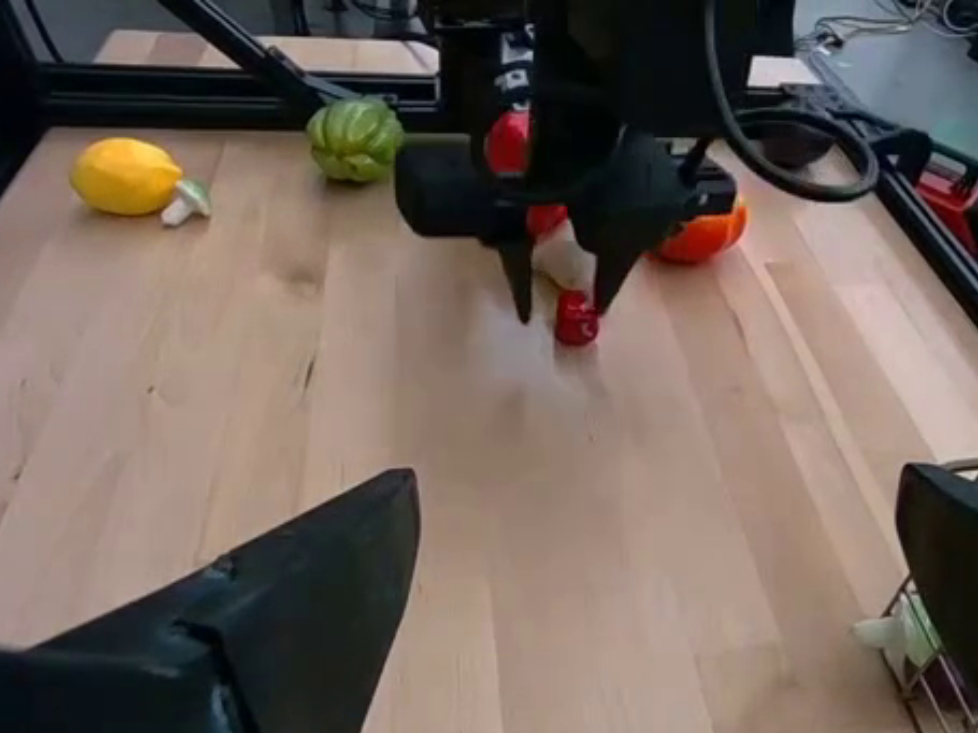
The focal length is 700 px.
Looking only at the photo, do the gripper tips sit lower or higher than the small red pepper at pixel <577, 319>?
lower
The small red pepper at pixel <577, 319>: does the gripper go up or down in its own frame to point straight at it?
down
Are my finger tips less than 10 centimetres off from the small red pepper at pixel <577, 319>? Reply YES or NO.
NO
